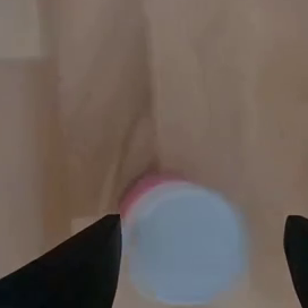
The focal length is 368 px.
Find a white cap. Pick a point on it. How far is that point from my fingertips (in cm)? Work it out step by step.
Where the fingertips would meet: at (210, 236), depth ≈ 11.0 cm
White cap: at (186, 246), depth ≈ 11.4 cm
Forward = object depth - fingertip depth = 11.4 - 11.0 = 0.4 cm
Right of the fingertips ≈ -0.7 cm
Down from the fingertips ≈ 0.4 cm
Straight-line distance = √(forward² + right² + down²) = √(0.4² + (-0.7)² + 0.4²) = 0.9 cm
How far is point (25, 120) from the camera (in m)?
0.176
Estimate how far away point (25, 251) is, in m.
0.181
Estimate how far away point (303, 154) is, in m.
0.203
